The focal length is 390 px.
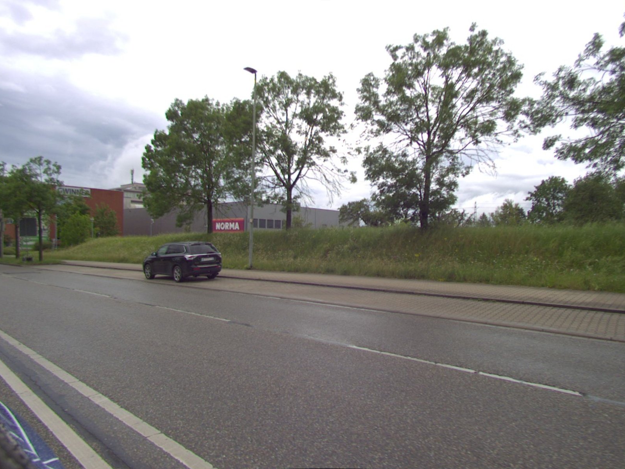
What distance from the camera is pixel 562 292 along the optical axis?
1060 cm

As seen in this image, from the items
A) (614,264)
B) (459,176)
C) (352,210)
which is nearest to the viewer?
(614,264)

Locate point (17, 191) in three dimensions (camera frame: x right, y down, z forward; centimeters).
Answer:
(-2391, -337, 3264)

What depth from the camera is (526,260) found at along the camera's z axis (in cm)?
1423

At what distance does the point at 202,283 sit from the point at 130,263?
18026mm

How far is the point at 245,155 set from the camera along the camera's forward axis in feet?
79.8

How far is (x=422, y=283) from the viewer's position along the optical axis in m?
13.2

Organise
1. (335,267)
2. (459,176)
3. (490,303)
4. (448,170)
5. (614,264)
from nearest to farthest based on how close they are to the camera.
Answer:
(490,303), (614,264), (335,267), (459,176), (448,170)

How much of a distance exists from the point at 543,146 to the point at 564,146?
1.08 m

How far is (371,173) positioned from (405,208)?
241cm

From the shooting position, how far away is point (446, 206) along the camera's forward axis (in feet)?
58.8

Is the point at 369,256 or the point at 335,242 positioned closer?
the point at 369,256

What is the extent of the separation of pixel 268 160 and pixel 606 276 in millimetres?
20367

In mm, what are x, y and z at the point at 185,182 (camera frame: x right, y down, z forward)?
(-11129, -4410, 34713)

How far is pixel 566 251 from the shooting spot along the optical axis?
14108mm

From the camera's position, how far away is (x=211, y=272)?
1732 cm

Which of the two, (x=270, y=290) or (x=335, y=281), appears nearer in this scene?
(x=270, y=290)

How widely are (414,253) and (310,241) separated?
799 centimetres

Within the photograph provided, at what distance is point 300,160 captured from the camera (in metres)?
23.1

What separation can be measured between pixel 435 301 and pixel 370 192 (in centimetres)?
1088

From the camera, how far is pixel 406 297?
1100 cm

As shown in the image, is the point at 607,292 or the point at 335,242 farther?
the point at 335,242

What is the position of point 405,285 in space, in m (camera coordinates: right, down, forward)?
(3.12, 1.66, 12.94)
